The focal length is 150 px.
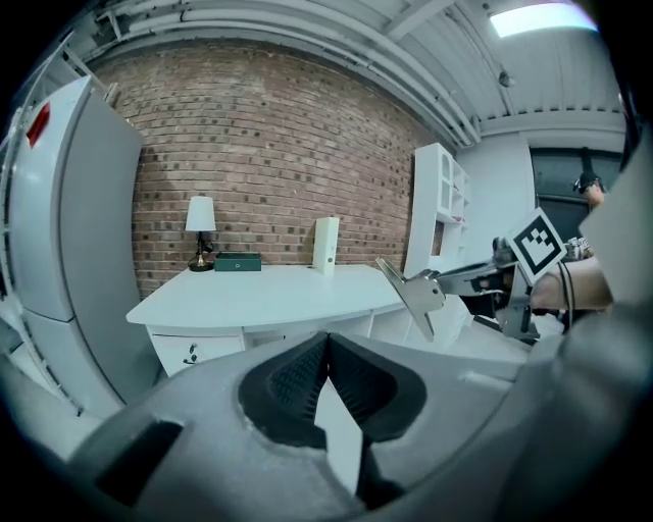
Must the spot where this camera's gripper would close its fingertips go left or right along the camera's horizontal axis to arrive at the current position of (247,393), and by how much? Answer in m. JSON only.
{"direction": "left", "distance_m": 0.038}

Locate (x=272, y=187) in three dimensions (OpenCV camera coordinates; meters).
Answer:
(-0.328, -0.443, 0.865)

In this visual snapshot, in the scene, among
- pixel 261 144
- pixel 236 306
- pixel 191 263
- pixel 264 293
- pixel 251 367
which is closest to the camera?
pixel 251 367

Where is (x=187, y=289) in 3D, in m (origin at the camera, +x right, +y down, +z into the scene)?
(-0.534, 0.115, 0.467)

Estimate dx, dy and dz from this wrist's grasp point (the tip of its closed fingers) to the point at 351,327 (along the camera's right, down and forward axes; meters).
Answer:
(0.119, 0.299, 0.636)

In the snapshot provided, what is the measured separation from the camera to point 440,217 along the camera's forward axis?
1.34 meters

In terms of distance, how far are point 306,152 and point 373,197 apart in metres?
0.63

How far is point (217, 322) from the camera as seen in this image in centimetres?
33.4

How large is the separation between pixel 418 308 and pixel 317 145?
3.715 ft

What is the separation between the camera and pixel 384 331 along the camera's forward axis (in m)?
0.94

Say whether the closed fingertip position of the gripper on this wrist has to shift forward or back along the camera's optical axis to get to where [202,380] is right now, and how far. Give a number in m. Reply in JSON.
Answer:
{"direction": "back", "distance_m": 0.066}

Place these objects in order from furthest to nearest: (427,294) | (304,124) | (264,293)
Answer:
(304,124) → (264,293) → (427,294)

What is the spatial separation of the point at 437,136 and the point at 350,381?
269.2 cm

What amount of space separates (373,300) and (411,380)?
22.50 inches

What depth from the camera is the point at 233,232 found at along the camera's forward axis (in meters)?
0.82

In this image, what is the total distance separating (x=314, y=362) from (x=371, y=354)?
0.04 m

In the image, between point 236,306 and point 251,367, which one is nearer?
point 251,367

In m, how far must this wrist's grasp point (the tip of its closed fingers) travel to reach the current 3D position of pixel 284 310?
0.38

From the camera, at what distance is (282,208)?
3.006 ft

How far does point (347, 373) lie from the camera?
0.268 ft

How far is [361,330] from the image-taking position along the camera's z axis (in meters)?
0.68

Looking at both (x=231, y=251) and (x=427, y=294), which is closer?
(x=427, y=294)

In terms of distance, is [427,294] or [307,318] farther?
[307,318]

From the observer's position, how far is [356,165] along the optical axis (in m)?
1.07

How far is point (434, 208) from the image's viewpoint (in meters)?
1.15

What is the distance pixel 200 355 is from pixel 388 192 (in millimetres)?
1584

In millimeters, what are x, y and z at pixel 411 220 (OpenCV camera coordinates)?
(884, -402, 1461)
